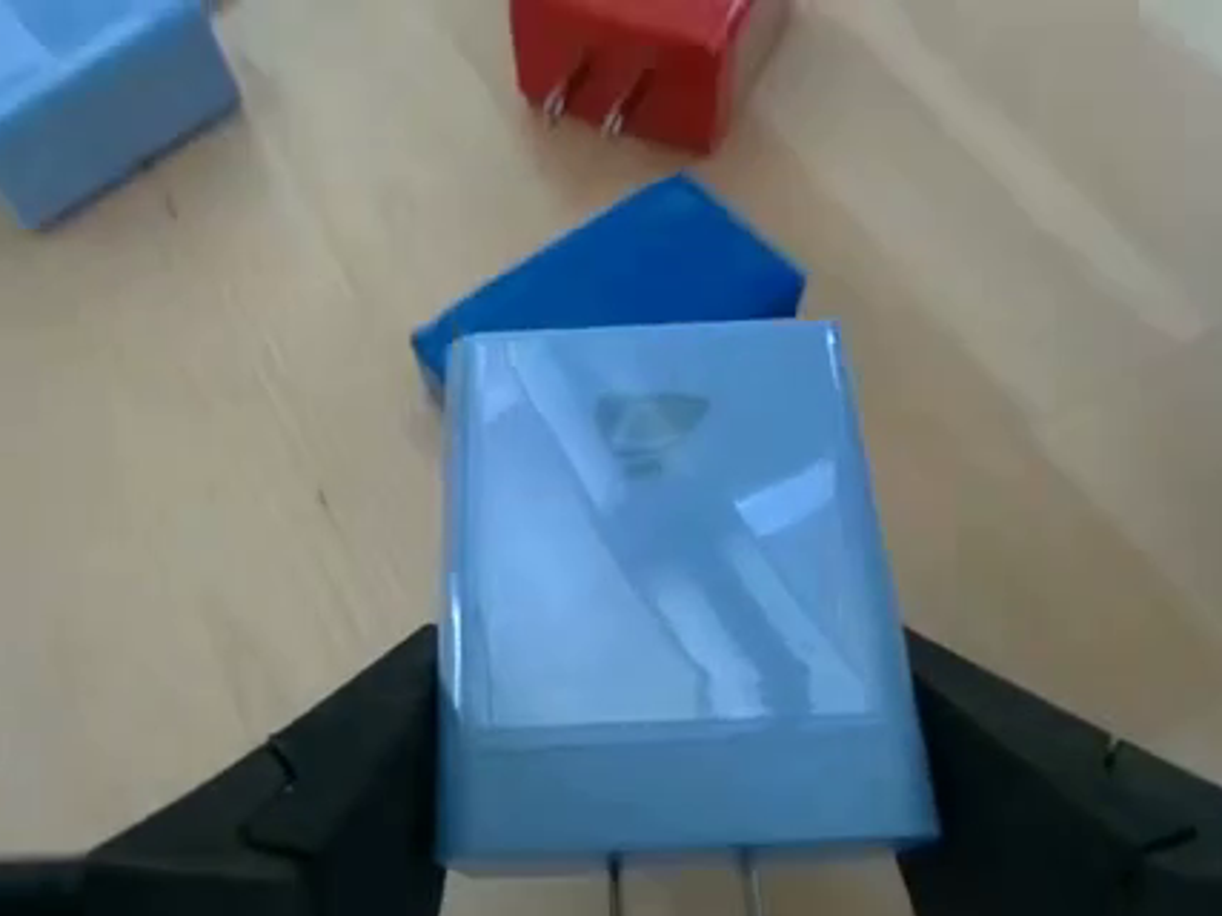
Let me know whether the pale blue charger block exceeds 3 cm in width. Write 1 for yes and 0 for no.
1
